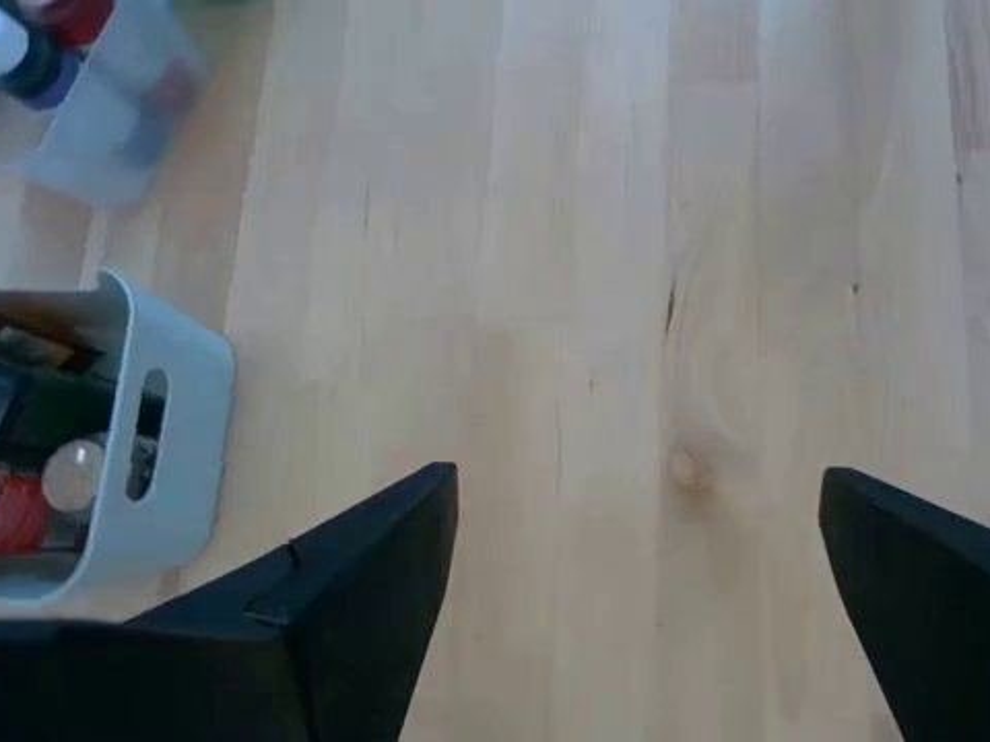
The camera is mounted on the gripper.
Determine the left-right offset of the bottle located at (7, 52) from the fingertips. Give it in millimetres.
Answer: 269 mm left
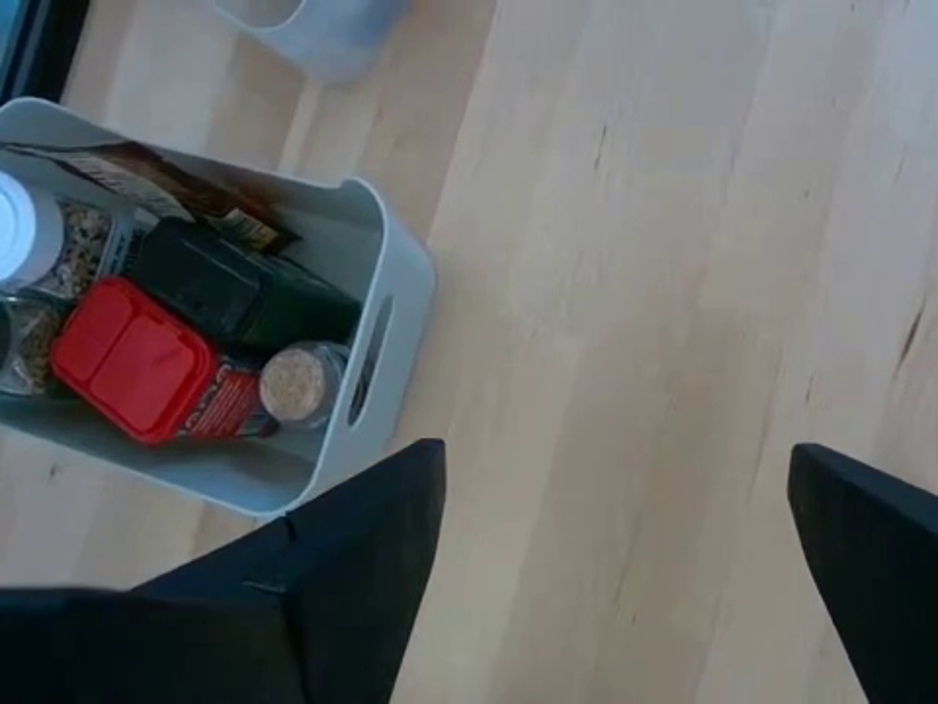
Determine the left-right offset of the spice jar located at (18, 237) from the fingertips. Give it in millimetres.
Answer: 212 mm left
